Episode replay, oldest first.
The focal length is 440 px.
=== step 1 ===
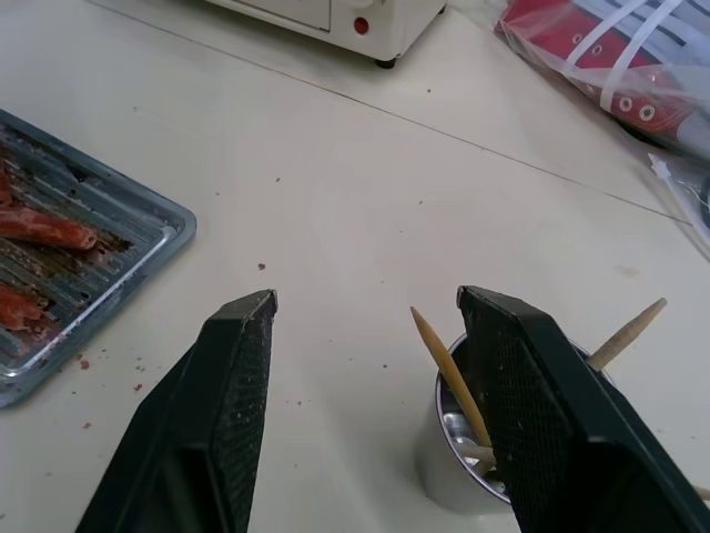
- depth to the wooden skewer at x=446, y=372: 0.153 metres
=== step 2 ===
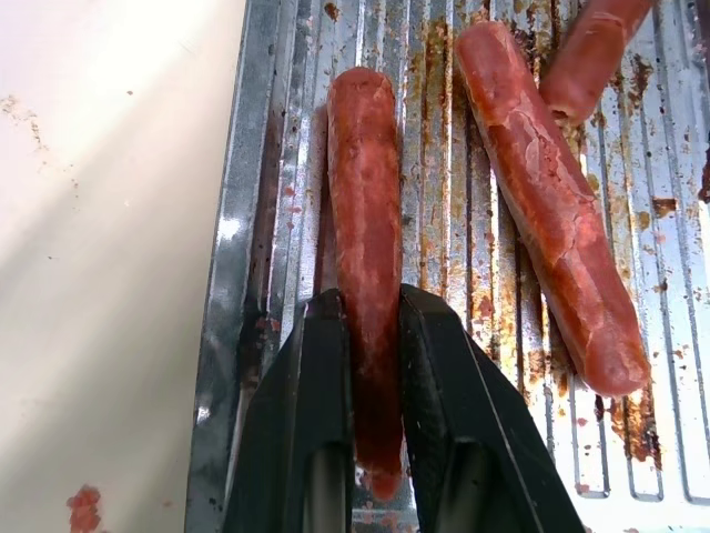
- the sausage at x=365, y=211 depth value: 0.093 metres
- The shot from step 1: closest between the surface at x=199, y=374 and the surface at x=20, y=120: The surface at x=199, y=374
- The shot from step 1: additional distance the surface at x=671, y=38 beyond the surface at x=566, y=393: 0.263 metres
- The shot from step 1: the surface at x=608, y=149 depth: 0.364 metres
